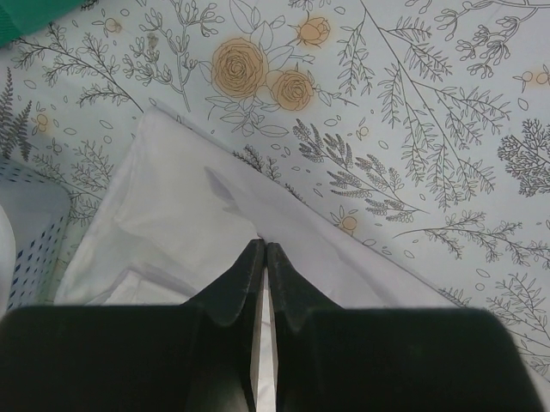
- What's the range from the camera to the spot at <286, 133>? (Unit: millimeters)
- roughly 241 millimeters
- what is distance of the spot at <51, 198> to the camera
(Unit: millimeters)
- roughly 247 millimeters
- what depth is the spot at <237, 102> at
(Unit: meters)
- roughly 0.24 meters
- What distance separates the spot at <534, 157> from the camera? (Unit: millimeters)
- roughly 223 millimeters
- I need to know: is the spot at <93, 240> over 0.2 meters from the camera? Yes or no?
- yes
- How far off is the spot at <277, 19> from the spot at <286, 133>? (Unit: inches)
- roughly 3 inches
